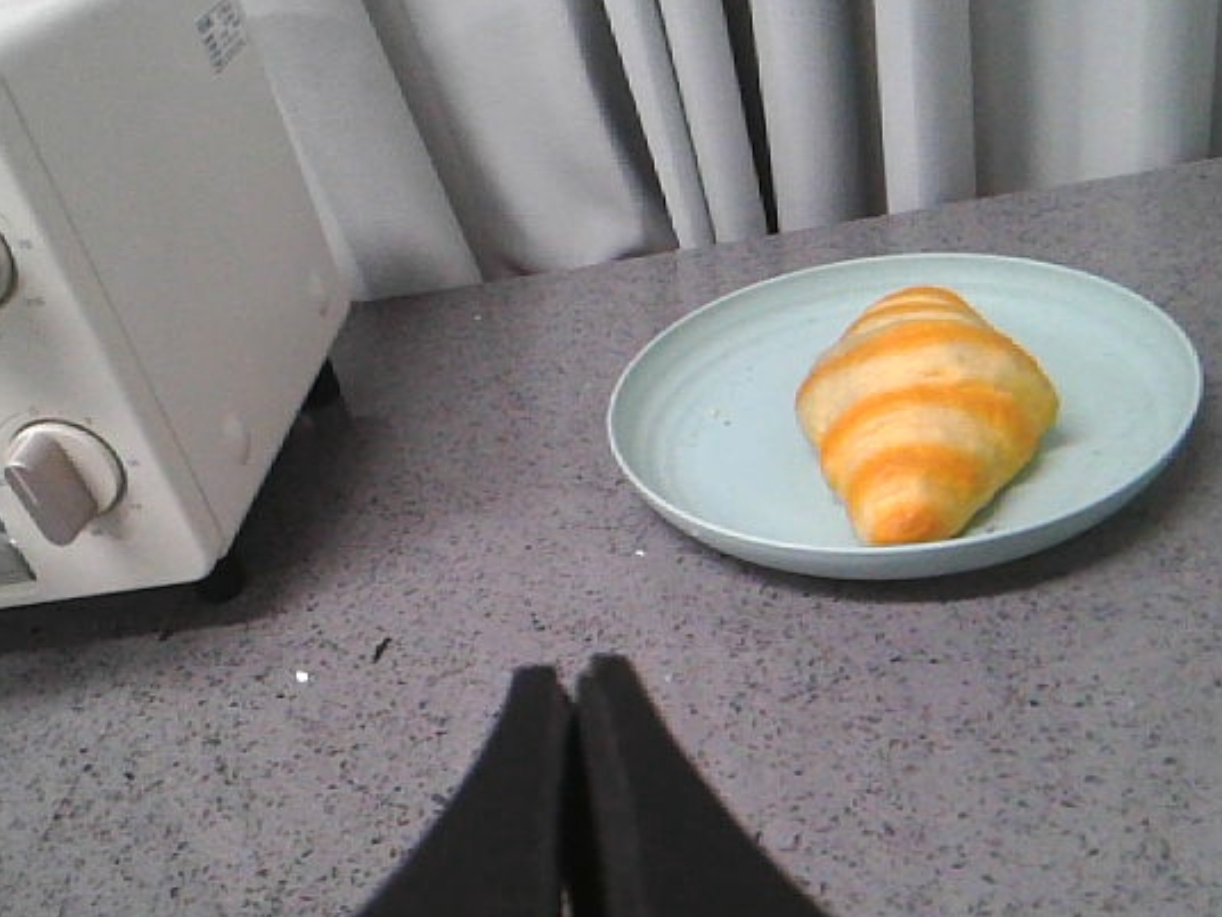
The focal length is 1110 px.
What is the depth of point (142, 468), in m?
0.36
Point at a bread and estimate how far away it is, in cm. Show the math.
Pixel: (926, 407)
Edge pixels: (840, 493), (999, 334)
Size in the image = sqrt((999 - 840)^2 + (493 - 334)^2) = 225 px
Real size: about 7.4 cm
Depth = focal length * real size / size in the image = 1110 * 7.4 / 225 = 36.5 cm
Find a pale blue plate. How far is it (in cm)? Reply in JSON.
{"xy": [707, 443], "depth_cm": 43.8}
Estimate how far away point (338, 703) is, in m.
0.36
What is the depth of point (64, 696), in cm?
39.6
